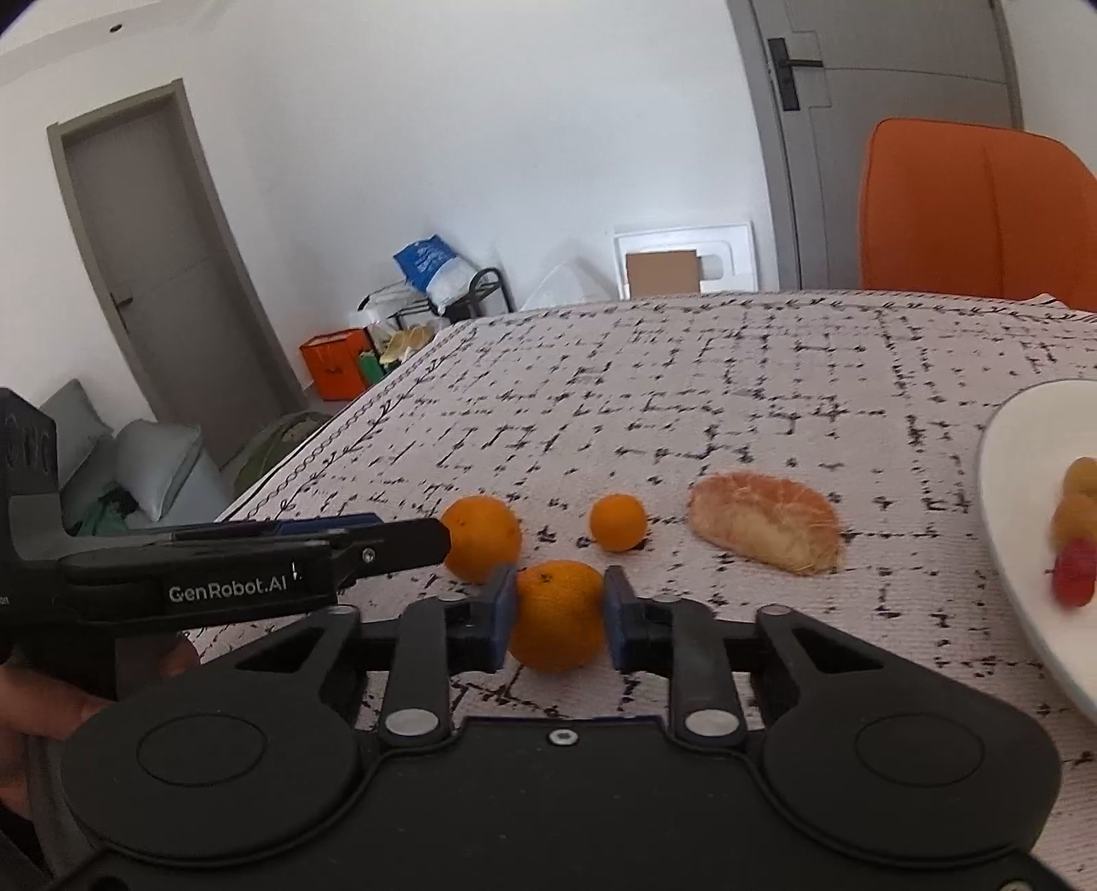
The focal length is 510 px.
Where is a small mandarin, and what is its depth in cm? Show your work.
Pixel: (619, 523)
Opposite edges: (588, 523), (647, 523)
Size in the image = 647 - 588 = 59 px
True size ≈ 2.5 cm
Depth = focal length × true size / size in the image = 510 × 2.5 / 59 = 21.6 cm
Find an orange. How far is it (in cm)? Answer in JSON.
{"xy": [559, 614], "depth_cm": 12.7}
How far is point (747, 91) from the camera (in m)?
1.15
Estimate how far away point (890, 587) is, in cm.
16.0
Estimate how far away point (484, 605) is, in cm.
10.3
